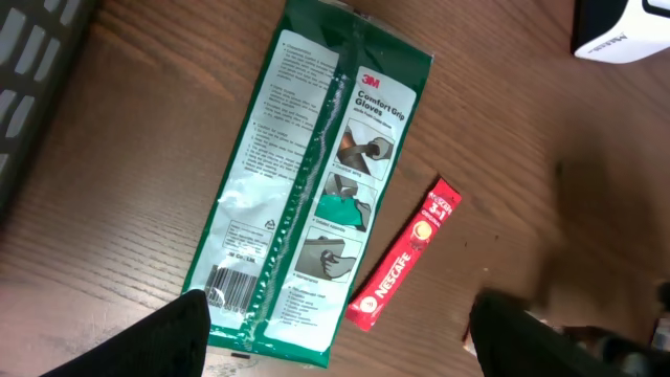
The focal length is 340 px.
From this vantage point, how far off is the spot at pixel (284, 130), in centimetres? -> roughly 27.4cm
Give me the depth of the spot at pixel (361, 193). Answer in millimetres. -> roughly 289mm
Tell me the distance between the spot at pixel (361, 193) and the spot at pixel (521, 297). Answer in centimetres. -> roughly 23.0cm
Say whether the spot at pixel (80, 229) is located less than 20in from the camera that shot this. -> yes
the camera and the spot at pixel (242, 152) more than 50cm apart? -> no
